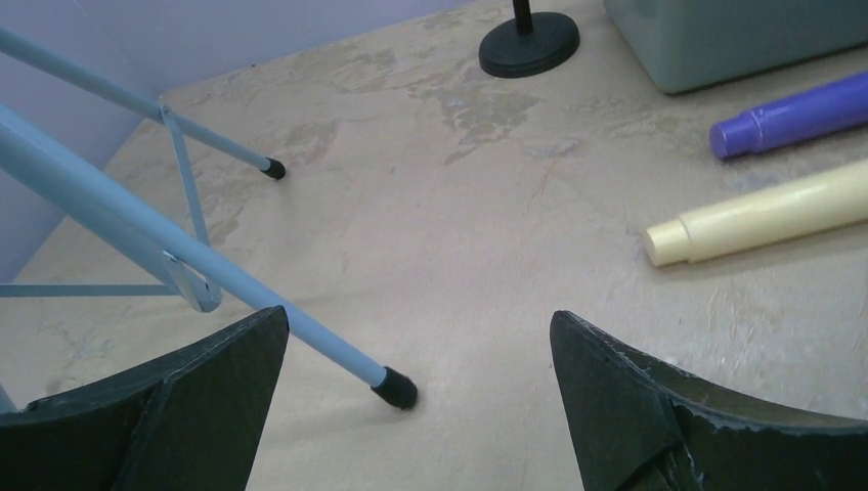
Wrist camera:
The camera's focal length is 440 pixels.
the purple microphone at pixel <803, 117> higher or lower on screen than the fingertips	Higher
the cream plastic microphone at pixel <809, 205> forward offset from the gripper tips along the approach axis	4.0 inches
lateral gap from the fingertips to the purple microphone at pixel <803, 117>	Right: 9.8 inches
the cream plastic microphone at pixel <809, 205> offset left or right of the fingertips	Right: 8.6 inches
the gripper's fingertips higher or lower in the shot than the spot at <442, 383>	Higher
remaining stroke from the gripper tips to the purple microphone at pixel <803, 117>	7.0 inches
